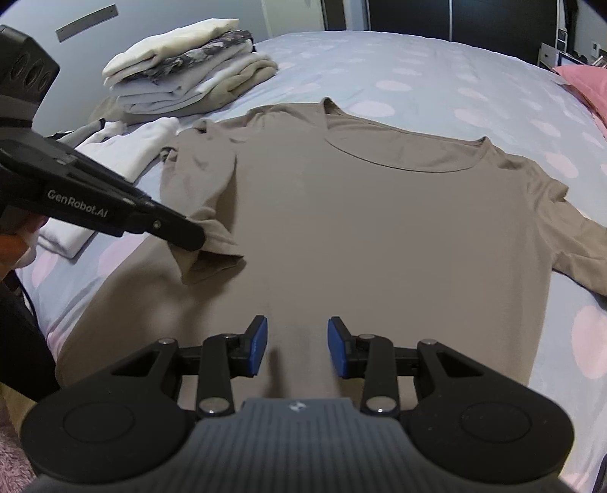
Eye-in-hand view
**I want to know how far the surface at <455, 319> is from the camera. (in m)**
The camera is 0.179 m from the surface at <455, 319>.

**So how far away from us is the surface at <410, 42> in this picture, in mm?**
Estimated at 831 mm.

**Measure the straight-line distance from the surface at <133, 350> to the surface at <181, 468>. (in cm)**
About 20.4 cm, straight-line.

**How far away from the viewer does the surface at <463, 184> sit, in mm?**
Looks like 267 mm.

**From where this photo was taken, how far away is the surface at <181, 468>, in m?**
0.036 m from the camera.

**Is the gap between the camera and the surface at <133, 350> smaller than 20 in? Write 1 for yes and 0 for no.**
1

